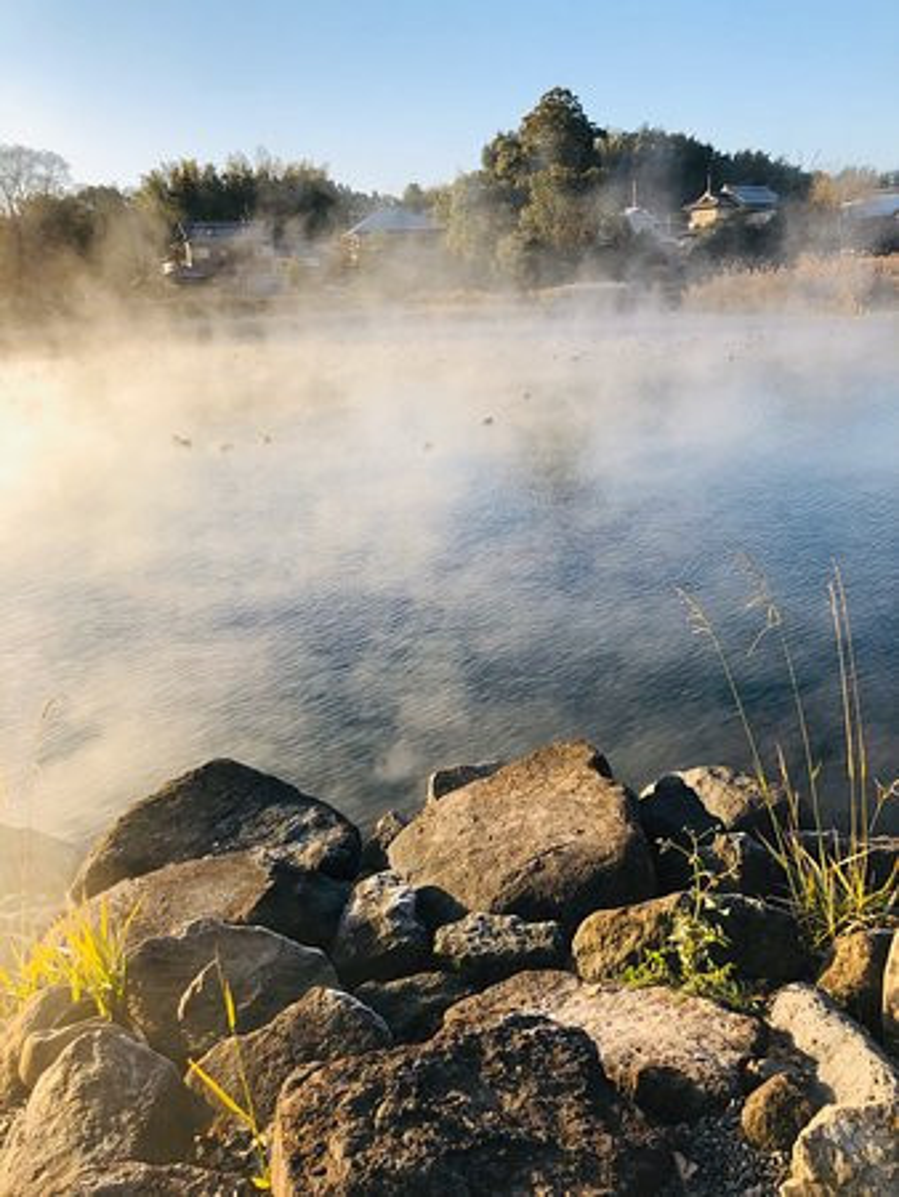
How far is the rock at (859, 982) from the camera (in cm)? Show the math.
Edges: (887, 928), (873, 1035)
Real size ≈ 31.0 cm
Size in pixels = √((887 − 873)² + (1035 − 928)²) = 108 px
Focal length ≈ 1050 px
Distance = focal length × real size ÷ size in pixels = 1050 × 31.0 ÷ 108 = 301.4 cm
